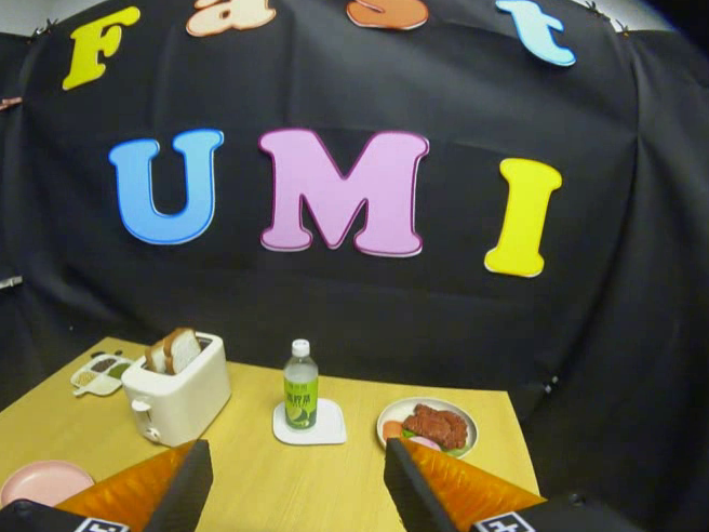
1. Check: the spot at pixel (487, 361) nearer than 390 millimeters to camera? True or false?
False
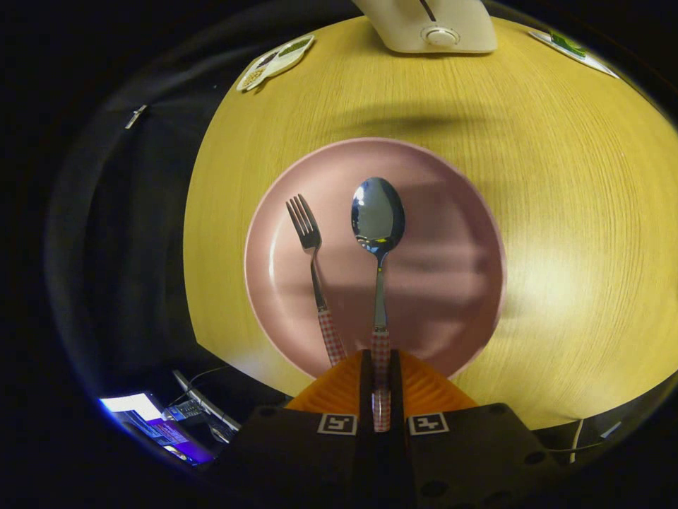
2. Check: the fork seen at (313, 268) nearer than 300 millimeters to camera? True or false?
True
